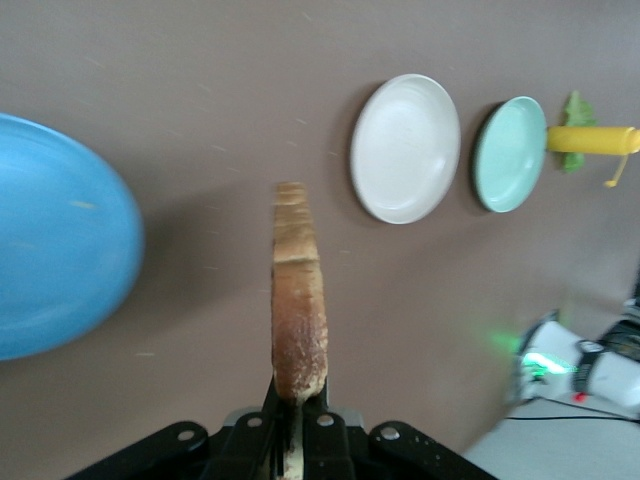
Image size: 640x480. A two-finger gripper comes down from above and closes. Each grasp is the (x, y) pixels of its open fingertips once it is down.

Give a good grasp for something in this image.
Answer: [[347, 121], [383, 145]]

